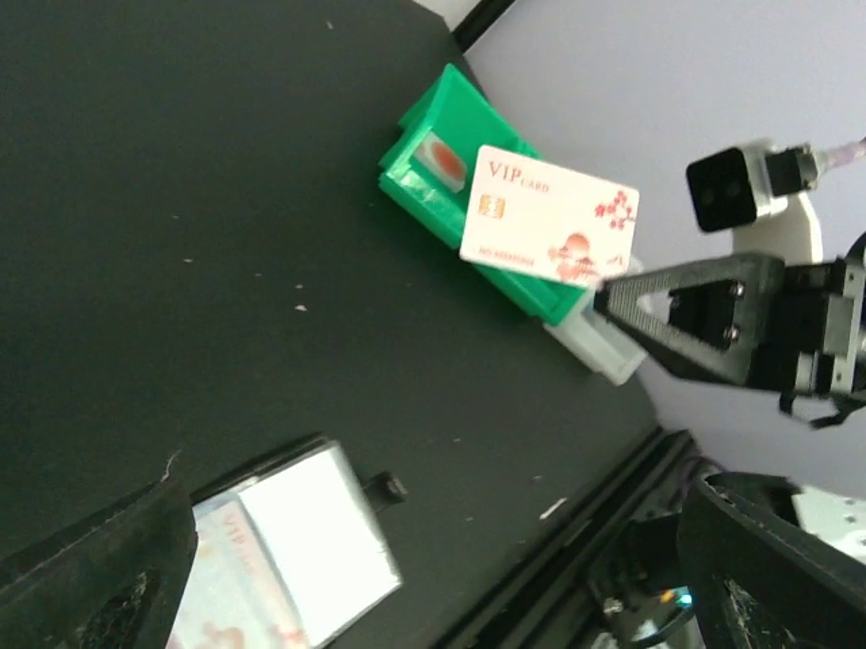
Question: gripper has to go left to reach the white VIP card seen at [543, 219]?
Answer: No

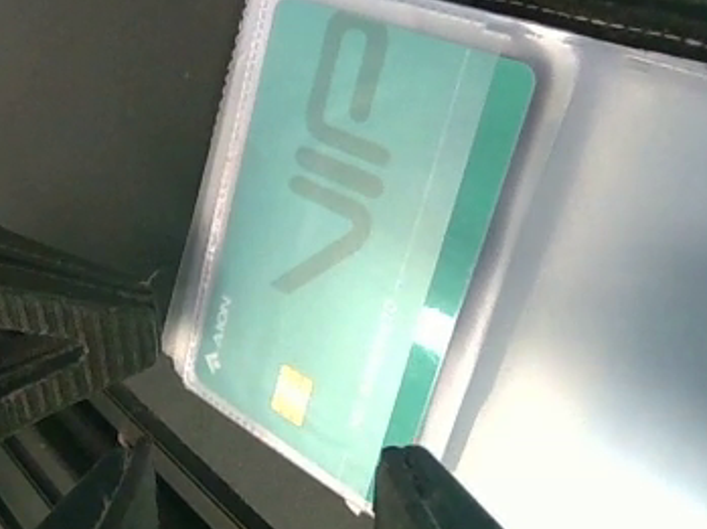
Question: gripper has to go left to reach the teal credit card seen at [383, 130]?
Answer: No

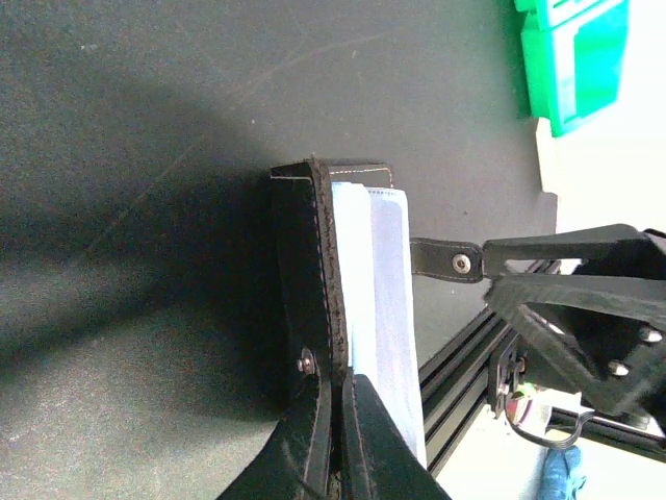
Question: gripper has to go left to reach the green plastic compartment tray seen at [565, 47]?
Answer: No

